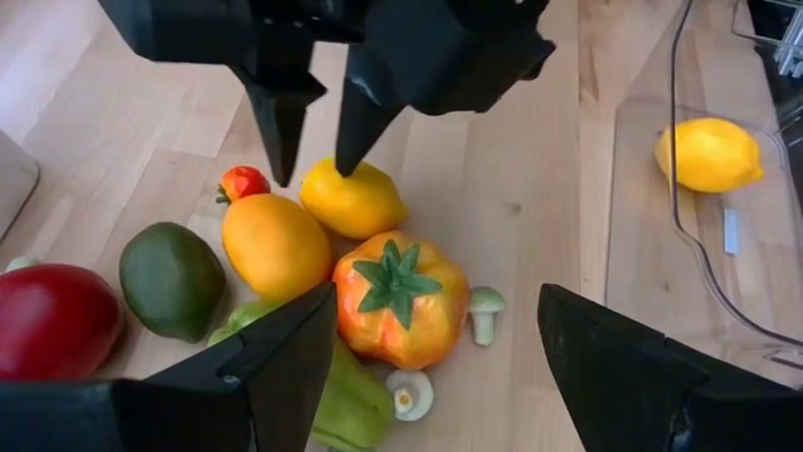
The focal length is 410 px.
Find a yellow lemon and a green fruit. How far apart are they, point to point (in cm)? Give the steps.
Yellow lemon: at (364, 188), depth ≈ 25.7 cm
Green fruit: at (172, 279), depth ≈ 22.7 cm
Gap across the image ≈ 11.8 cm
Depth gap = 25.7 − 22.7 = 3.0 cm
Straight-line distance = √(gap across the image² + depth gap²) = √(11.8² + 3.0²) = 12.2 cm
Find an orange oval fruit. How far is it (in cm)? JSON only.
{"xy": [277, 245], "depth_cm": 23.0}
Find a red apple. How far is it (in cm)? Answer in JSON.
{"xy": [52, 319], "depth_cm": 20.7}
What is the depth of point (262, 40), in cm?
14.1
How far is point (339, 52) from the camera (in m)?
0.36
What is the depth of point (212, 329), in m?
0.26
